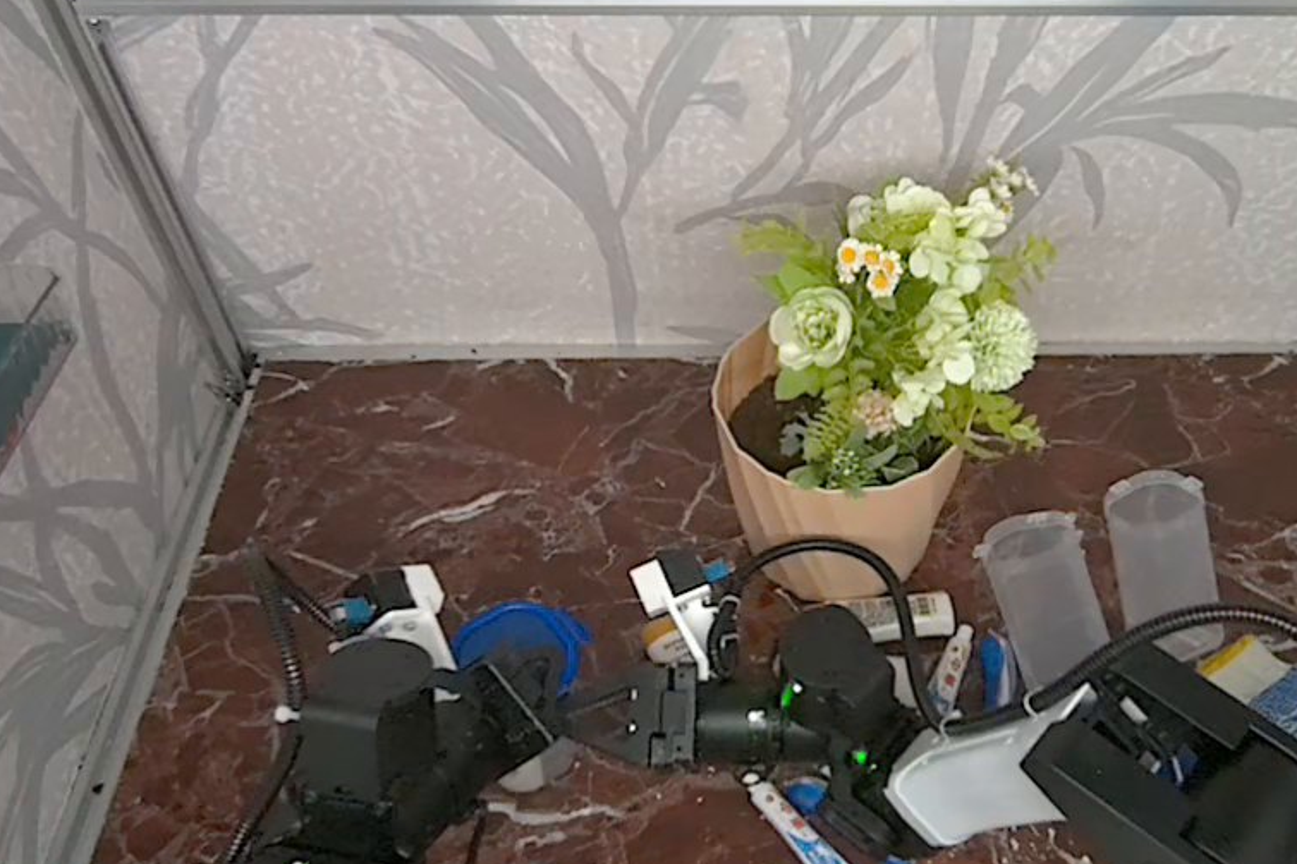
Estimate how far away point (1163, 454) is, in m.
1.164
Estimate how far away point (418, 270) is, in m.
1.201
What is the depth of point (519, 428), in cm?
118.6
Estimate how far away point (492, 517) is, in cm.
111.2
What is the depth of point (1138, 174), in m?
1.125
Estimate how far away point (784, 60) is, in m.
1.035
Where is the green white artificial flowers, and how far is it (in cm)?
(897, 344), 85.9 cm
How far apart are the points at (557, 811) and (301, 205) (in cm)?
59.3
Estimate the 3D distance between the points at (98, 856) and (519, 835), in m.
0.305
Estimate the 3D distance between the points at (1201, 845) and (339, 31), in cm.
86.7
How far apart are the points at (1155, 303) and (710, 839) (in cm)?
67.7
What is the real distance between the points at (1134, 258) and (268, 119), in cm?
78.4
